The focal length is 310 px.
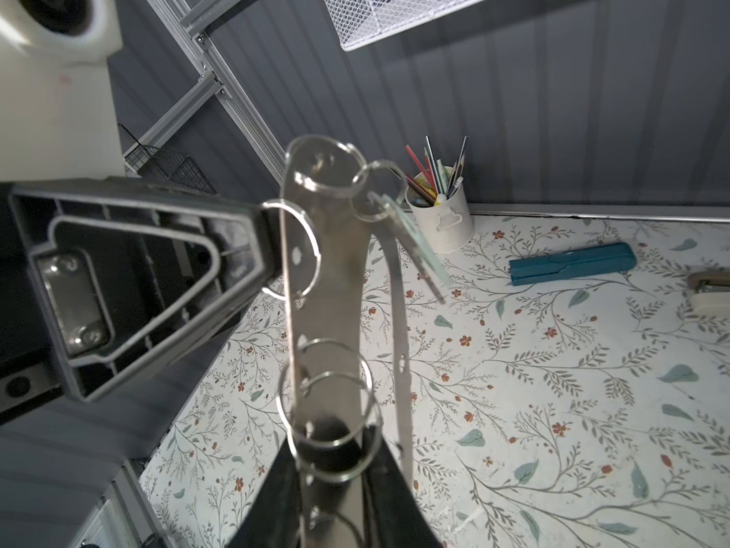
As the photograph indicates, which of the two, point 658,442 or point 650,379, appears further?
point 650,379

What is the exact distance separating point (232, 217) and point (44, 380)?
0.091 m

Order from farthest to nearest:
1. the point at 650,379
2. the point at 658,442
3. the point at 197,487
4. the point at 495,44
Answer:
the point at 197,487 → the point at 495,44 → the point at 650,379 → the point at 658,442

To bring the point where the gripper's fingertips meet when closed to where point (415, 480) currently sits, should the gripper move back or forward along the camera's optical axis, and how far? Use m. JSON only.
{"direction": "forward", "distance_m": 0.312}

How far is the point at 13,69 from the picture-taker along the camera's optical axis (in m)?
0.084

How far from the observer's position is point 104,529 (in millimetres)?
551

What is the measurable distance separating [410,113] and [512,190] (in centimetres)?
22.8

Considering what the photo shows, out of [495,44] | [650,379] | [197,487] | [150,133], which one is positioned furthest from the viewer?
[150,133]

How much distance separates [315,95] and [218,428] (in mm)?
646

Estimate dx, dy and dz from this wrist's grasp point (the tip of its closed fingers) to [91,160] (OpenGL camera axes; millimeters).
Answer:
(-95, 90, -12)

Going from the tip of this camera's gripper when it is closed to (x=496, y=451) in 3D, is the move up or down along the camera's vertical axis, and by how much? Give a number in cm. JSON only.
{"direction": "down", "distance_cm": 15.1}

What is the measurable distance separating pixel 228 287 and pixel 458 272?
1.688 ft

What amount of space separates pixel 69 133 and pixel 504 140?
555mm

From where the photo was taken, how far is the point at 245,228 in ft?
0.225

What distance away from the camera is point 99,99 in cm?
10.6

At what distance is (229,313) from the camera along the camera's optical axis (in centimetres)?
8.2

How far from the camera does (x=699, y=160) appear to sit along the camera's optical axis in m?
0.434

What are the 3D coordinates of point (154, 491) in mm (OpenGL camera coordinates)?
(-402, -388, -553)

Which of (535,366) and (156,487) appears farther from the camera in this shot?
(156,487)

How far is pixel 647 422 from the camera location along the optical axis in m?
0.358

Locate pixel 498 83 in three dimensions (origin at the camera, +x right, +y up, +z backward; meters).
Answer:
(0.187, 0.256, -0.454)

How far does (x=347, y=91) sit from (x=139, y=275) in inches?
22.44

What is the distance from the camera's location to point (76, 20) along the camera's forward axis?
0.090m

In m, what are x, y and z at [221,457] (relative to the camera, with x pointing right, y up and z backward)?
(-0.261, -0.311, -0.537)

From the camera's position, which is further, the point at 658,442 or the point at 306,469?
the point at 658,442

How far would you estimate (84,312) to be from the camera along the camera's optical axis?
0.086m

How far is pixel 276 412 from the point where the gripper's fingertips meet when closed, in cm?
50.7
